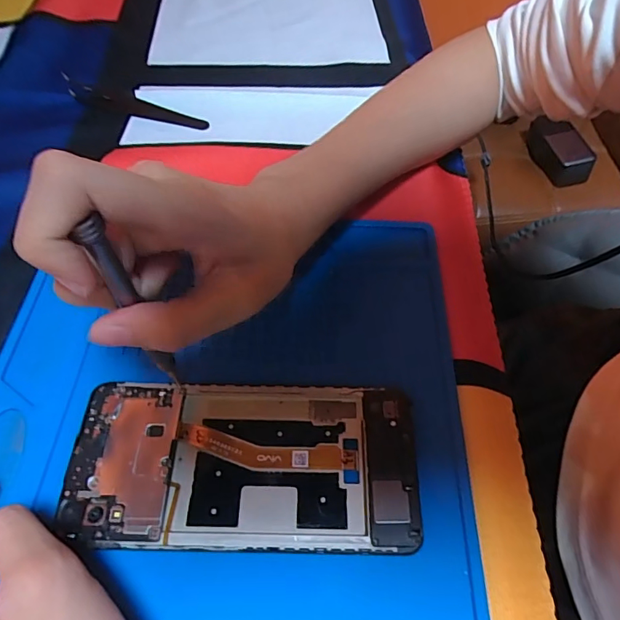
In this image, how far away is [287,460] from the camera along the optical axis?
205 millimetres

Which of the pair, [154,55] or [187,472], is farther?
[154,55]

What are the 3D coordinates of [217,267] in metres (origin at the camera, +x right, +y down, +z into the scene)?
(-0.035, -0.016, 0.176)

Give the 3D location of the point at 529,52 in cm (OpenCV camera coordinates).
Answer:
(13.9, -16.4, 29.1)

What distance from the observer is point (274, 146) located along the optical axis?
32.7cm

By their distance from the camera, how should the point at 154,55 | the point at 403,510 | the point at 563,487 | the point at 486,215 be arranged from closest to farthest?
the point at 403,510
the point at 563,487
the point at 154,55
the point at 486,215

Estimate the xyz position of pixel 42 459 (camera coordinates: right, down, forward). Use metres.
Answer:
(-0.120, 0.067, 0.205)

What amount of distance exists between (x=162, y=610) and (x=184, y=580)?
1.2 centimetres

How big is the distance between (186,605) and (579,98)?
0.341m

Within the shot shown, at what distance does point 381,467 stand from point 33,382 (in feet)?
0.559

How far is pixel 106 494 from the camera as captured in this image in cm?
19.2

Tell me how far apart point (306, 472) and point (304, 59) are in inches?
13.34

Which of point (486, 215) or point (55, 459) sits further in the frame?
point (486, 215)

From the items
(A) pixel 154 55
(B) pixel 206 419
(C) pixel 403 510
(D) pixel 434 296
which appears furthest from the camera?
(A) pixel 154 55

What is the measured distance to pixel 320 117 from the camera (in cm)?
35.0

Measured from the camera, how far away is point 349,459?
205 mm

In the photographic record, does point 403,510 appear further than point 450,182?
No

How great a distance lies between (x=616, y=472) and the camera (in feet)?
0.956

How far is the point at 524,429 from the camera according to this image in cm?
34.6

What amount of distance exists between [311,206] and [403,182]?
10.8cm

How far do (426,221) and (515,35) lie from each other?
0.449 feet

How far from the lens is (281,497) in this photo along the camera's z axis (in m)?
0.196

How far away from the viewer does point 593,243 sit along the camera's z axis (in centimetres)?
54.2
